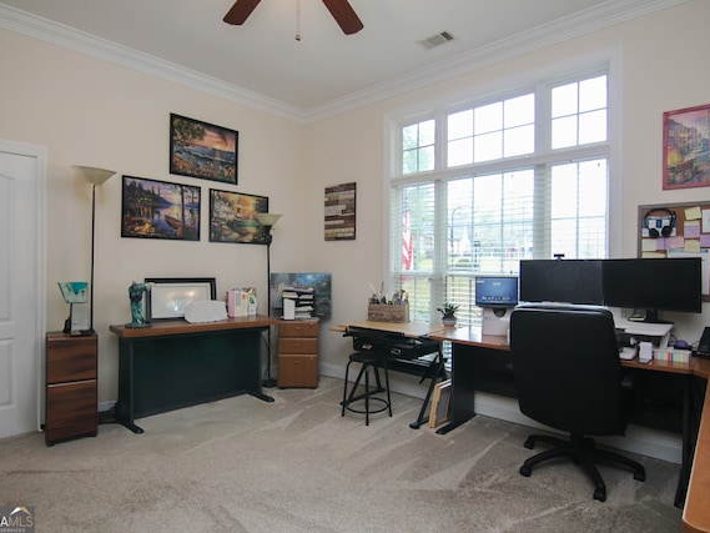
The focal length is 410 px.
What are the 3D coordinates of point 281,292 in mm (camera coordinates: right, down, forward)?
(-806, 285, 4522)

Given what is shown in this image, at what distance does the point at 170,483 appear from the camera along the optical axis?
2450mm

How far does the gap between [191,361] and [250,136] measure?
97.7 inches

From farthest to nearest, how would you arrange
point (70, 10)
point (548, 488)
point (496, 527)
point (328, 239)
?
1. point (328, 239)
2. point (70, 10)
3. point (548, 488)
4. point (496, 527)

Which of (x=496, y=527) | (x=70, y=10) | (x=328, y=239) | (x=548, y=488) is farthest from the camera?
(x=328, y=239)

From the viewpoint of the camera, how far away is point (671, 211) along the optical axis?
110 inches

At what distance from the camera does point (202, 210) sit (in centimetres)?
420

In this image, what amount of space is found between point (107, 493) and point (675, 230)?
12.7ft

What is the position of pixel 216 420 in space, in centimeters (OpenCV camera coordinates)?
(-116, 129, 347)

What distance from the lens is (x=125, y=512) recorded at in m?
2.16

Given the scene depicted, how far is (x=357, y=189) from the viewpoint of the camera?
182 inches

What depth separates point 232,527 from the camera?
205cm

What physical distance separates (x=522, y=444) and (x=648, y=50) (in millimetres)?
2933

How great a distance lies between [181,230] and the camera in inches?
159

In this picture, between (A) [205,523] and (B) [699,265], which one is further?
(B) [699,265]

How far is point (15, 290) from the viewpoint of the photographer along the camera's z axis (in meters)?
3.15

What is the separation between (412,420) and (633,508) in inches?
63.9

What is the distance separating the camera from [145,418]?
3.51 metres

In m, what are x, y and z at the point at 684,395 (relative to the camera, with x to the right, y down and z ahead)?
(1.93, 0.75, 2.43)

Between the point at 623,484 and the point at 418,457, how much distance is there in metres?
1.22

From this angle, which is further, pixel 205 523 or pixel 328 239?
pixel 328 239

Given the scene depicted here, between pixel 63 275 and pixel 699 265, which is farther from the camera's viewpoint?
pixel 63 275

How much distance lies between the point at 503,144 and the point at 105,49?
3547 millimetres
